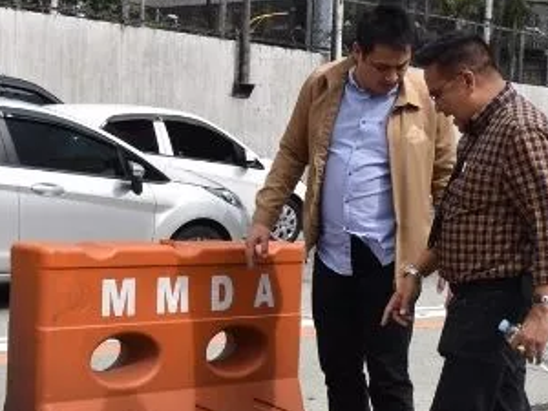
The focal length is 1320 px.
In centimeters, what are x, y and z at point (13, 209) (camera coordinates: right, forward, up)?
(-187, 957, -3)

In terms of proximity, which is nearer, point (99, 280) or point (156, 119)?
point (99, 280)

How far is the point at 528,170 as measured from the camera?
3974 millimetres

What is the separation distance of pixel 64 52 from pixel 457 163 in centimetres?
2030

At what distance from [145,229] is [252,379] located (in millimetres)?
5061

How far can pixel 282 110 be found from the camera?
26.5m

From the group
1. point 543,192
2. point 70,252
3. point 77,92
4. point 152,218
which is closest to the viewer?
point 543,192

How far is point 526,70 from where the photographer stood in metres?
31.2

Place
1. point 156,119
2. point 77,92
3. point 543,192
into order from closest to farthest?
point 543,192
point 156,119
point 77,92

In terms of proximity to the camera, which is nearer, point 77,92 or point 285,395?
point 285,395

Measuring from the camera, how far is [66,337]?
15.6 ft

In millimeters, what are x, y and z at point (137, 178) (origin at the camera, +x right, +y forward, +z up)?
(-1033, 10124, 207)

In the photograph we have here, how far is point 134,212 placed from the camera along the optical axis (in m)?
10.2

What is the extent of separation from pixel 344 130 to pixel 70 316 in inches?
47.4

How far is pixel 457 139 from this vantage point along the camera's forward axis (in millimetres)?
4908

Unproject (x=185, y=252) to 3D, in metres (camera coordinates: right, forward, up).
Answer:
(-0.34, 5.04, -0.18)

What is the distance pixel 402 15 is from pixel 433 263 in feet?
3.15

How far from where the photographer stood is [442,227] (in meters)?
4.24

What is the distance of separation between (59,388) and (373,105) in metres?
1.53

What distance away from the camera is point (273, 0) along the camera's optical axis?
27.8 m

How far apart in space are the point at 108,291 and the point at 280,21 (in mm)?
22811

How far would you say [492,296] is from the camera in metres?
4.09
